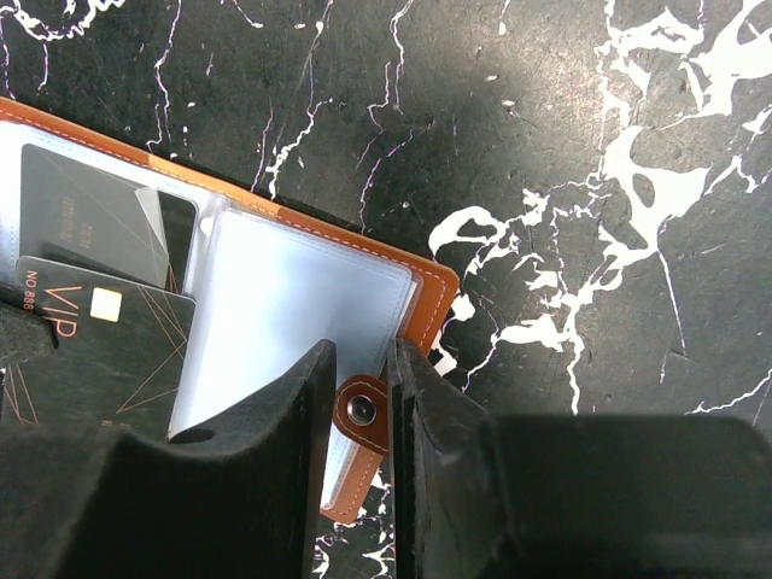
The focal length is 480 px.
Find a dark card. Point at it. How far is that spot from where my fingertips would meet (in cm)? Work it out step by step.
Where the fingertips would meet: pixel (360, 347), depth ≈ 14.9 cm
Dark card: pixel (89, 217), depth ≈ 14.7 cm
Ahead = object depth − fingertip depth = 14.7 − 14.9 = -0.2 cm
Right of the fingertips ≈ -8.5 cm
Down from the fingertips ≈ -4.1 cm
Distance = √(ahead² + right² + down²) = √((-0.2)² + (-8.5)² + (-4.1)²) = 9.4 cm
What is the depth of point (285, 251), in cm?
14.7
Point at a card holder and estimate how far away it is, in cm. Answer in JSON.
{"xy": [280, 280], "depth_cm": 15.0}
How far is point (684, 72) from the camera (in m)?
0.115
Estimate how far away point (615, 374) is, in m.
0.146
